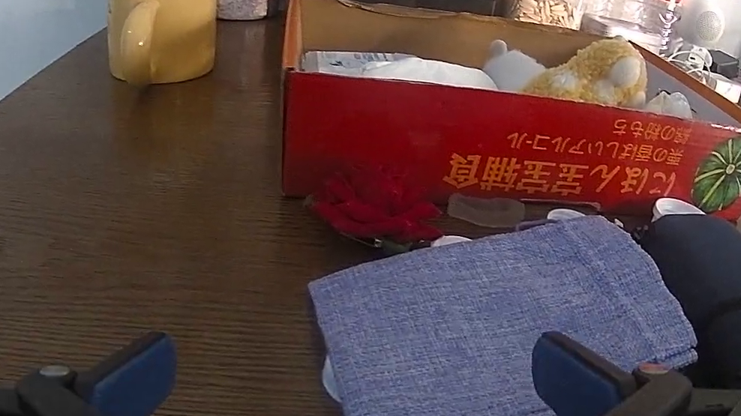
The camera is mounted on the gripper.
Operator: Which way, left or right in the camera view, would the yellow plush toy need to slide to close the horizontal gap with the red fabric flower seen at (368,204)?
Robot: left
Operator: Cutting the print down the middle and keeping only the left piece, would you still have most of the yellow plush toy?
Robot: no
Operator: To keep a napkin apart from the yellow mug, which side of the photo, right or left, should it be placed on?
Robot: right
Operator: Scanning the photo from the right edge inward, does the red fabric flower seen at (368,204) show up later than the yellow mug?
Robot: no
